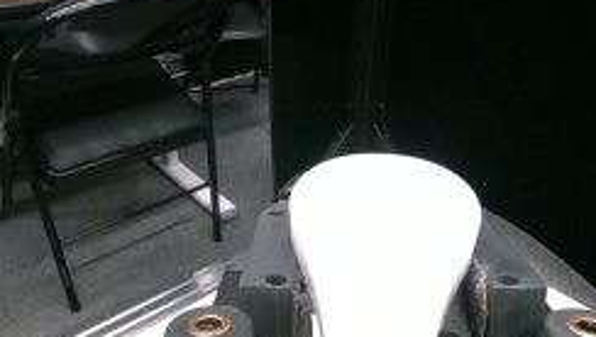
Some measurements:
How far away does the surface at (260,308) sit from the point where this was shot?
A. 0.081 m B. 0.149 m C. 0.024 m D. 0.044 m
A.
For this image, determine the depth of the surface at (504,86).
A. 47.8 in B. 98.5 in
A.
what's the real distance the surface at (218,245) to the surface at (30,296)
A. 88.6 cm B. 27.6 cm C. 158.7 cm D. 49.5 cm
D.
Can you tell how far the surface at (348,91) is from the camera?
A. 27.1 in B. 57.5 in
B.
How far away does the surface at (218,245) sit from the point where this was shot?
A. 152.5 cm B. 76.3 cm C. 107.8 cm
A.
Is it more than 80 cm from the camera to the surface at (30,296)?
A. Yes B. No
A.
